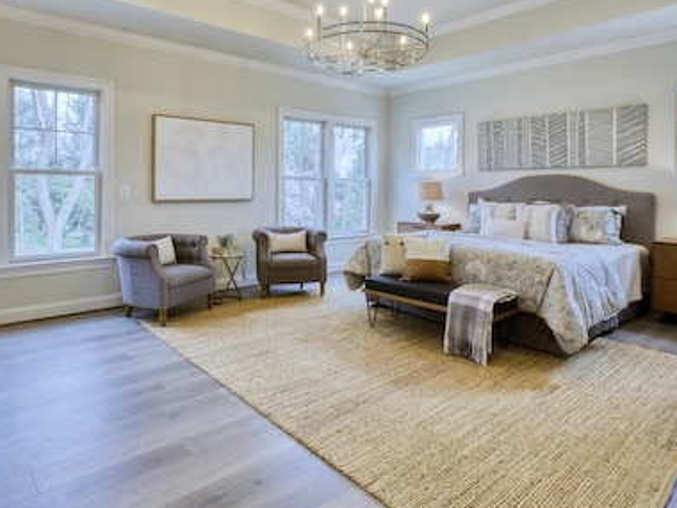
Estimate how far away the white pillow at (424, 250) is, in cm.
399.8
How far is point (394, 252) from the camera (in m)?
4.137
